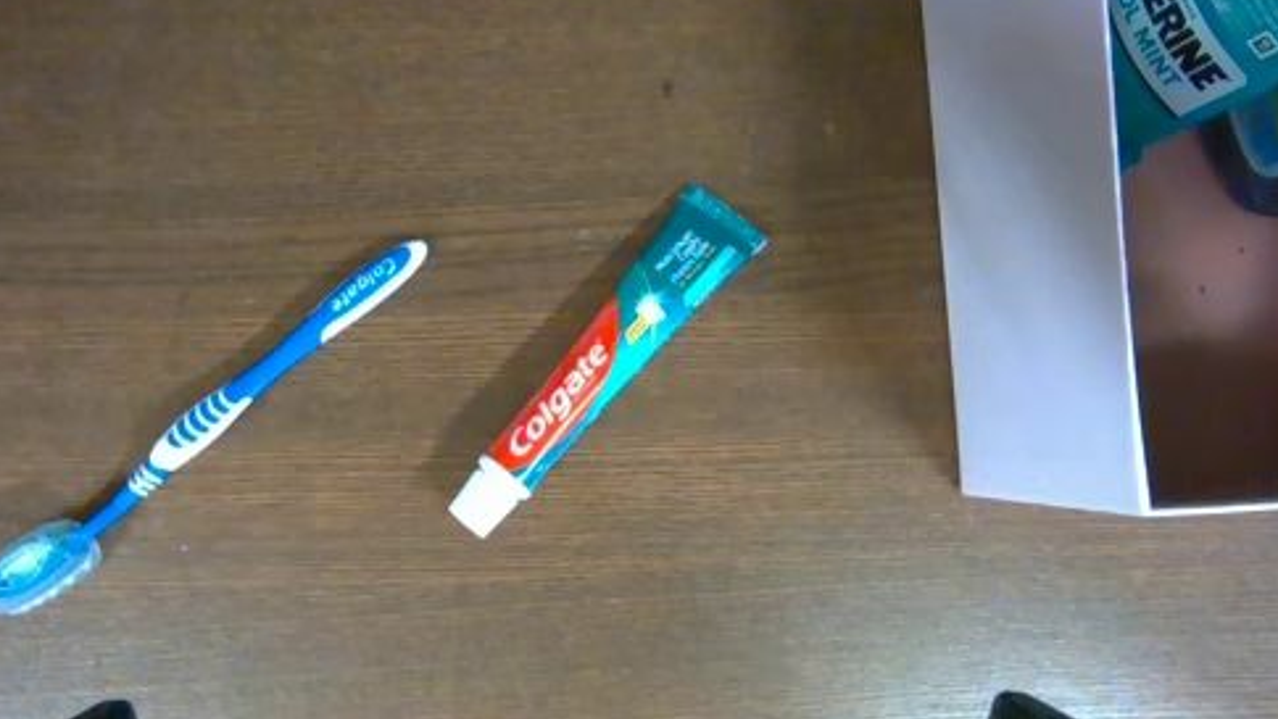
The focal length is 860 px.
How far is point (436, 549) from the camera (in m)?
0.30
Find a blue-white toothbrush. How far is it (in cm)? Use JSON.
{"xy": [46, 562], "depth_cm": 28.1}
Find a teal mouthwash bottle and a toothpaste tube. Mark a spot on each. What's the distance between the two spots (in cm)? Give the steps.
Teal mouthwash bottle: pixel (1234, 32), depth ≈ 21.3 cm
Toothpaste tube: pixel (707, 243), depth ≈ 30.0 cm
Gap in the image plane ≈ 12.4 cm
Depth gap = 30.0 - 21.3 = 8.7 cm
Distance = √(gap in the image plane² + depth gap²) = √(12.4² + 8.7²) = 15.1 cm
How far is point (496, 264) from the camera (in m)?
0.30
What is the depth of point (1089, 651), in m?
0.32
